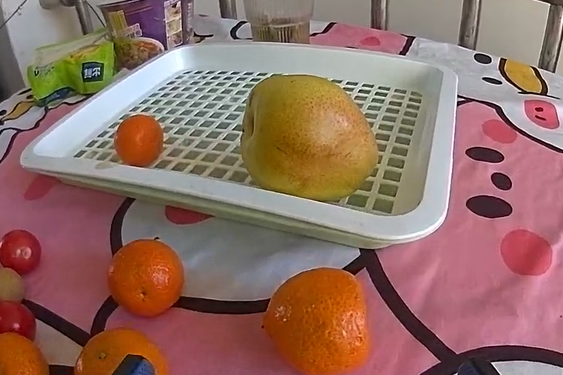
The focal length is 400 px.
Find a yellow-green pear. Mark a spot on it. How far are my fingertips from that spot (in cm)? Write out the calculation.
Where the fingertips would meet: pixel (306, 358), depth ≈ 12.9 cm
Yellow-green pear: pixel (310, 135), depth ≈ 18.9 cm
Ahead = object depth − fingertip depth = 18.9 − 12.9 = 6.0 cm
Right of the fingertips ≈ 0.2 cm
Down from the fingertips ≈ -9.0 cm
Total distance = √(ahead² + right² + down²) = √(6.0² + 0.2² + (-9.0)²) = 10.8 cm
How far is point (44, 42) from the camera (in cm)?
78.8
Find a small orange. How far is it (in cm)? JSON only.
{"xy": [139, 139], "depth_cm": 25.2}
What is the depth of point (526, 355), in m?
0.170
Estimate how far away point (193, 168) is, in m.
0.268
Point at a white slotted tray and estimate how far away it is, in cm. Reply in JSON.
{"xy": [430, 176], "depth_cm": 21.2}
